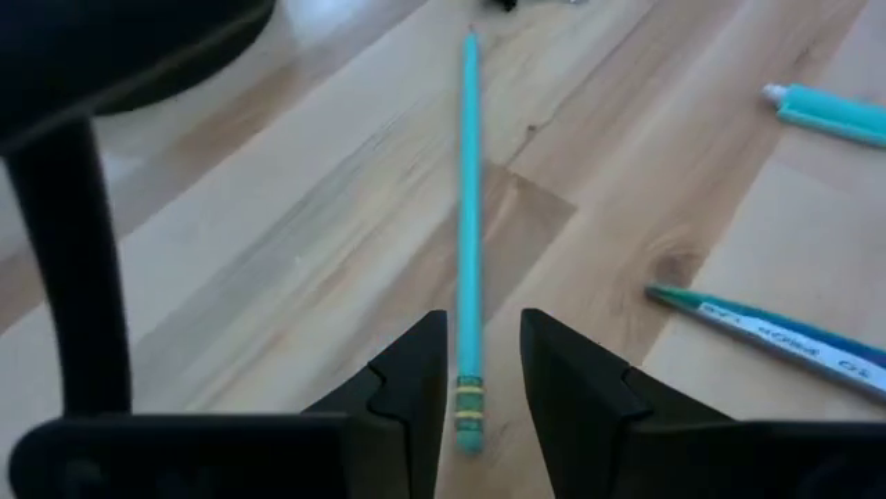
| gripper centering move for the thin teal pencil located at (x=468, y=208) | left: 0.1 inches; up: 0.6 inches |
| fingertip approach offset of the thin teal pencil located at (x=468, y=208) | 2.5 inches |
